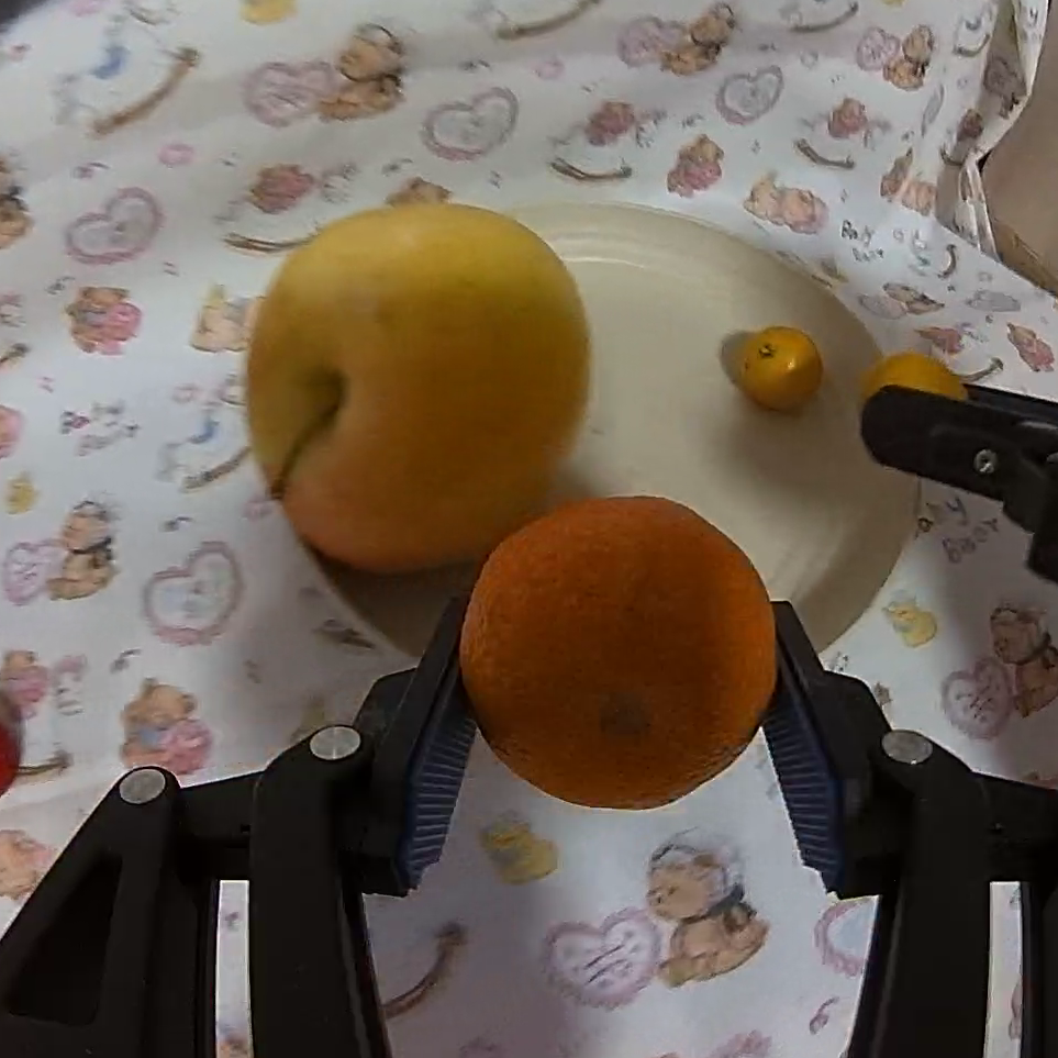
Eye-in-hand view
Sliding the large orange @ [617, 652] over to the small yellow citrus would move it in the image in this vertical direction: up.
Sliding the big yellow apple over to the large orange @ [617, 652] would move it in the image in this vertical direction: down.
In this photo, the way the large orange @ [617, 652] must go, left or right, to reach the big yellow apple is left.
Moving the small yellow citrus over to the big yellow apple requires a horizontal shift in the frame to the left.
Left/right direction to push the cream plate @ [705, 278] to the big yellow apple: left.
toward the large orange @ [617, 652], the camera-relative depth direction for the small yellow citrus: closer
